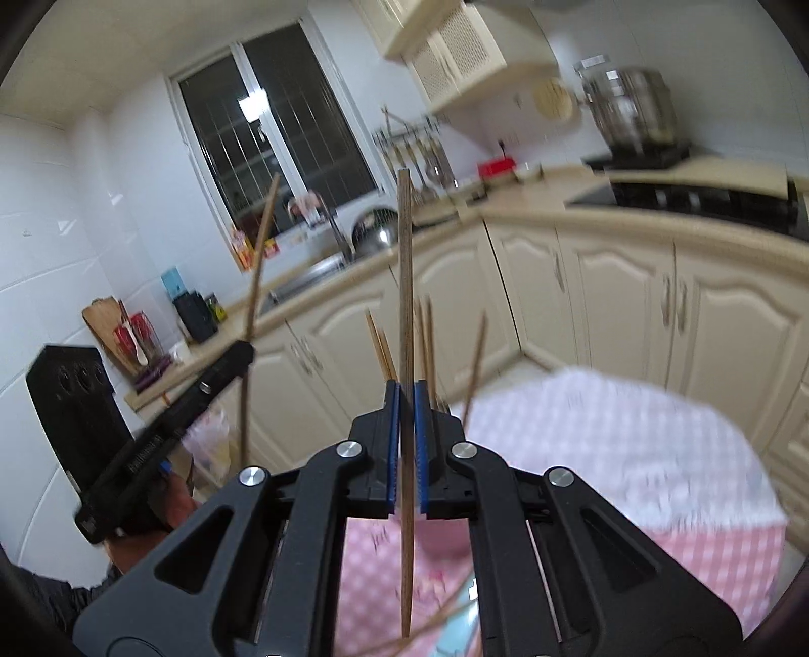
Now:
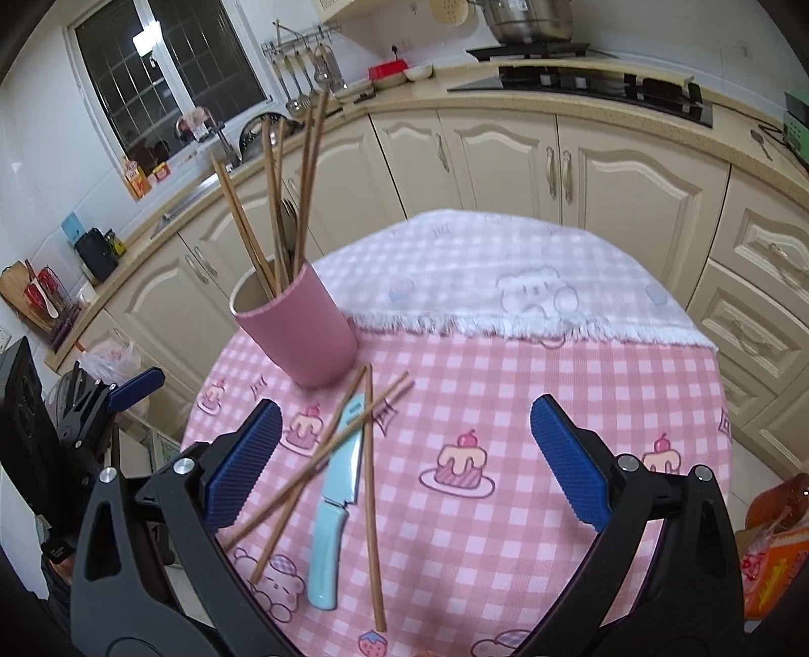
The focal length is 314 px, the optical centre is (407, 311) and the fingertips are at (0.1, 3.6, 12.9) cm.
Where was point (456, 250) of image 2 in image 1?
[588, 427]
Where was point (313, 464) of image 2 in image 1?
[431, 622]
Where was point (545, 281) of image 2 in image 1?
[666, 471]
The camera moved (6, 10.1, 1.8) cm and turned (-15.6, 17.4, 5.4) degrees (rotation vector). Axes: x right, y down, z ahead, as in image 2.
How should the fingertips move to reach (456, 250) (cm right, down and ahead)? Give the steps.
In image 1: (588, 427)
Lens distortion: too large to triangulate
Depth by eye ≈ 36.8 cm
Right of the camera ≈ 5.9 cm
Down from the camera ≈ -7.3 cm
Offset = (right, down, depth) − fingertips = (5.9, -7.3, 36.8) − (0.1, 3.6, 12.9) = (5.8, -10.9, 23.9) cm
Is that point where the fingertips would close? no
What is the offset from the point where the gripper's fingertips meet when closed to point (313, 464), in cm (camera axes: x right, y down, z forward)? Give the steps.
In image 1: (431, 622)
Lens distortion: too large to triangulate
Depth by eye ≈ 23.3 cm
Right of the camera ≈ -7.9 cm
Down from the camera ≈ 12.9 cm
Offset = (right, down, depth) − fingertips = (-7.9, 12.9, 23.3) − (0.1, 3.6, 12.9) = (-8.0, 9.3, 10.4) cm
Is that point where the fingertips would close? no
